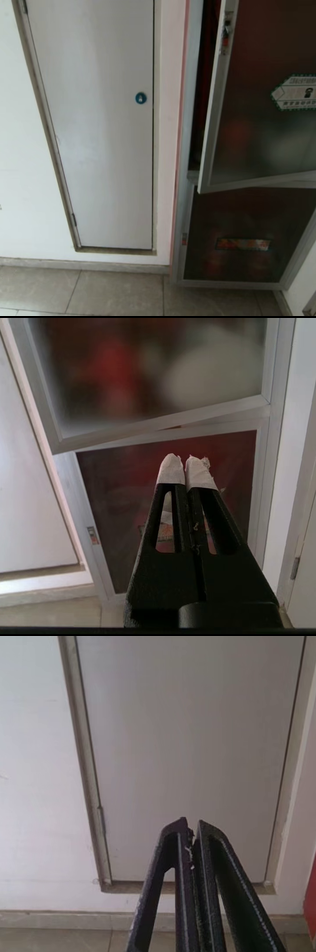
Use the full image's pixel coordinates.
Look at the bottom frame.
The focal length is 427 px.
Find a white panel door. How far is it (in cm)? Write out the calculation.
Pixel: (185, 743)
Endpoints: (81, 752), (285, 752)
Apparent size = 285 − 81 = 204 px
True size ≈ 52.8 cm
Distance = focal length × true size ÷ apparent size = 427 × 52.8 ÷ 204 = 110.5 cm
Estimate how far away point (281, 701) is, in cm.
100.3
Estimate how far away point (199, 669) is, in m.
0.969
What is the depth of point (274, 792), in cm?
116.8
